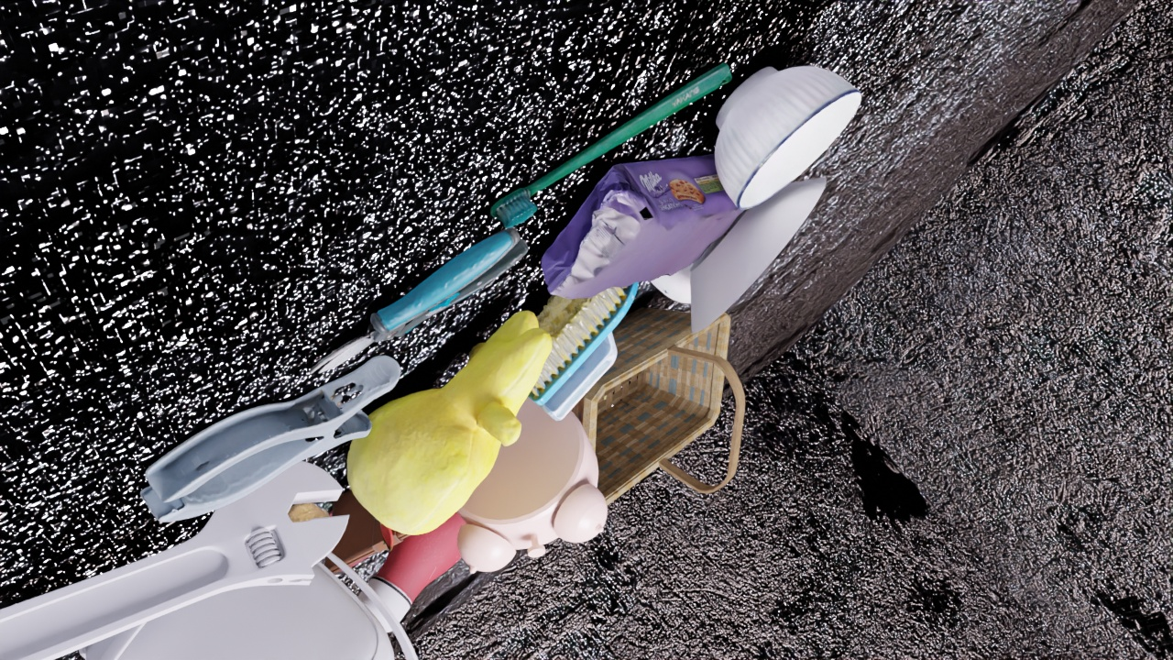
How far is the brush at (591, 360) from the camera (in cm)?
70.1
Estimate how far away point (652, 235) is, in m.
0.61
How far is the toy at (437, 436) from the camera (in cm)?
62.9
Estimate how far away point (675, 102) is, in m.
0.51
